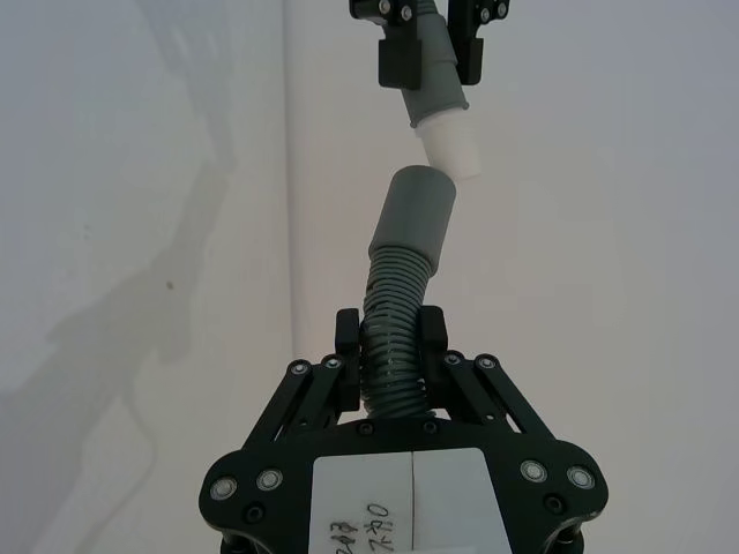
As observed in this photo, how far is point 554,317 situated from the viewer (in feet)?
1.324

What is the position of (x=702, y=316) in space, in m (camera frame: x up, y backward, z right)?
(-0.035, -0.396, 0.292)

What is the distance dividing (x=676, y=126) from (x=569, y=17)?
14.0 centimetres

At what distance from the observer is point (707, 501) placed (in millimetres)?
386

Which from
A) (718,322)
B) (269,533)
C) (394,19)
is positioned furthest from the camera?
(718,322)

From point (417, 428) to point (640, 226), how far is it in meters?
0.376

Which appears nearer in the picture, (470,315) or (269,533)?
(269,533)

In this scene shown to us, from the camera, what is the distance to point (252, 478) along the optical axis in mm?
102

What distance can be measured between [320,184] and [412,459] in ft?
1.204

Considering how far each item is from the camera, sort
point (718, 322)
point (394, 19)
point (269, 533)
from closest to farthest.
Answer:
point (269, 533) → point (394, 19) → point (718, 322)

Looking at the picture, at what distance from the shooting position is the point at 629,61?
414mm

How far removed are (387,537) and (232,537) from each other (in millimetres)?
33

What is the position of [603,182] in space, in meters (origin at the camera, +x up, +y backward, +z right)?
(0.085, -0.406, 0.208)

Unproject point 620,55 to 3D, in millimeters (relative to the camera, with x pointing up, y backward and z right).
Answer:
(205, -415, 230)

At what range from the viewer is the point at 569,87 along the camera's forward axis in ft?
1.377

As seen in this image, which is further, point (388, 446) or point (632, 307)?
point (632, 307)

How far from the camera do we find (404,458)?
10.5 cm

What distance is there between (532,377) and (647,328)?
108mm

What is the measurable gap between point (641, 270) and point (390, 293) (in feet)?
1.083

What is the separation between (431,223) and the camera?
177 millimetres

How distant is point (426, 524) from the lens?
0.306ft

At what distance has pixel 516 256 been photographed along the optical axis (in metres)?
0.414

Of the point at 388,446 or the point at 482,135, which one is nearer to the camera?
the point at 388,446
